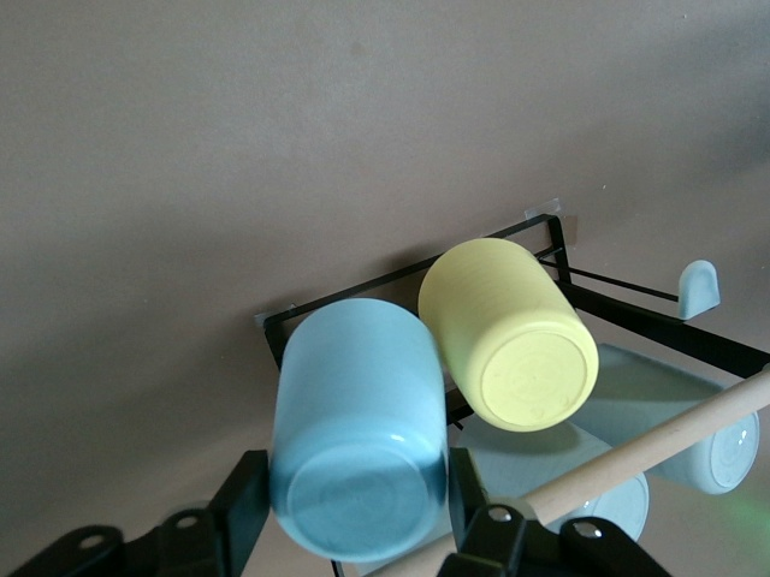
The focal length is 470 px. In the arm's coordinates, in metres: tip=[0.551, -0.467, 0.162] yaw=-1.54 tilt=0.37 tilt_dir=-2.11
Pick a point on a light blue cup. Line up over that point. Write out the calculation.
Light blue cup: at (359, 432)
Where the gripper would land: (359, 469)
Error right in the image ≈ -0.004 m
Error up in the image ≈ 0.029 m
Image right, in the arm's axes = (cos(yaw), sin(yaw)) = (cos(-1.54), sin(-1.54)) = (0.031, -1.000)
Image up, in the arm's axes = (-sin(yaw), cos(yaw)) = (1.000, 0.031)
Move = error right * image right + error up * image up = -0.004 * (0.031, -1.000) + 0.029 * (1.000, 0.031) = (0.029, 0.005) m
Target = tip + move = (0.551, -0.467) + (0.029, 0.005) = (0.580, -0.462) m
Distance to move = sqrt(0.029^2 + 0.005^2) = 0.029 m
Lined up before moving (within 0.02 m)? 0.029 >= 0.02, so no
